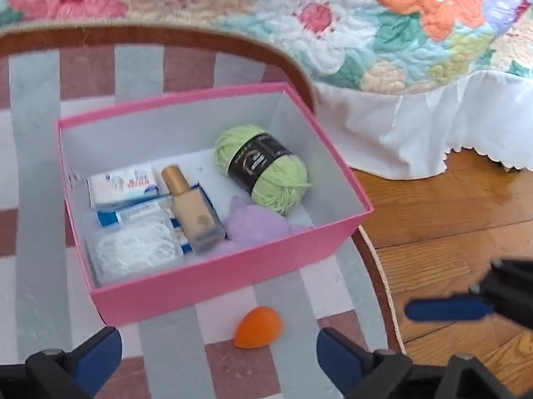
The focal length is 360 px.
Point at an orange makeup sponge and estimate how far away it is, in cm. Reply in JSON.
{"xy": [256, 327], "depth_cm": 35.2}
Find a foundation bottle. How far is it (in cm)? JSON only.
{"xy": [191, 214], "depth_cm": 38.3}
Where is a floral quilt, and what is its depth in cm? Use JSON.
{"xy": [356, 15], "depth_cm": 33.7}
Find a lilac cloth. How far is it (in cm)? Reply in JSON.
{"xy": [255, 229], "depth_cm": 39.2}
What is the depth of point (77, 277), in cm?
37.9
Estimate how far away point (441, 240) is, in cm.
49.9
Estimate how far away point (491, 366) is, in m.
0.407
